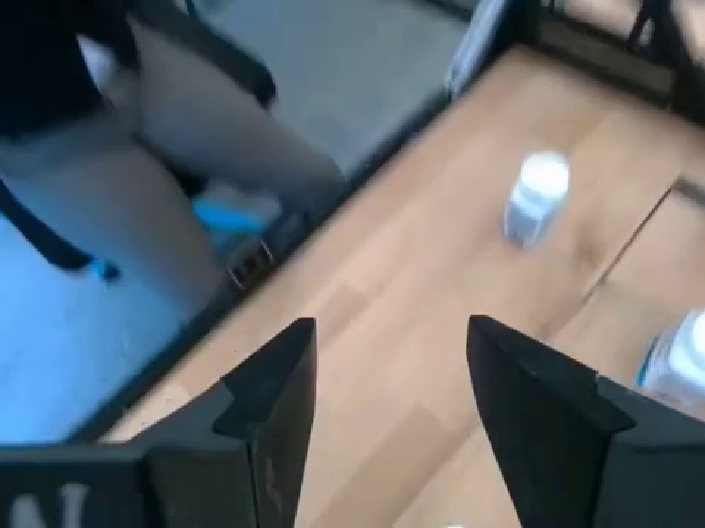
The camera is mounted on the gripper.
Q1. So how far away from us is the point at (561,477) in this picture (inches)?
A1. 2.8 in

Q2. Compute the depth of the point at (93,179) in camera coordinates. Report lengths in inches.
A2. 22.6 in

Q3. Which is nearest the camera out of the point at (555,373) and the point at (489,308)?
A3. the point at (555,373)

